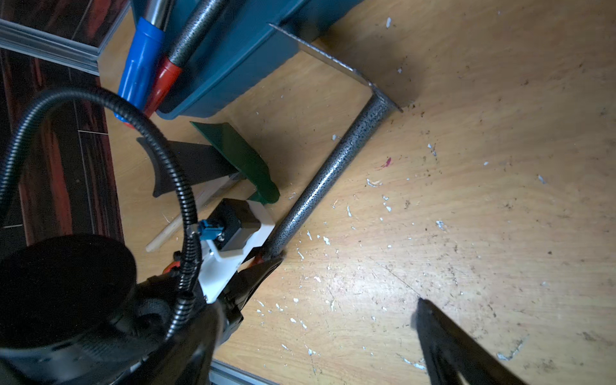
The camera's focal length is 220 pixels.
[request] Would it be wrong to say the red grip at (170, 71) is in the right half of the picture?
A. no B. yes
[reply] B.
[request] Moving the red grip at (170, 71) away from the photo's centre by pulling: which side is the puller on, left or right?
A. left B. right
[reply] A.
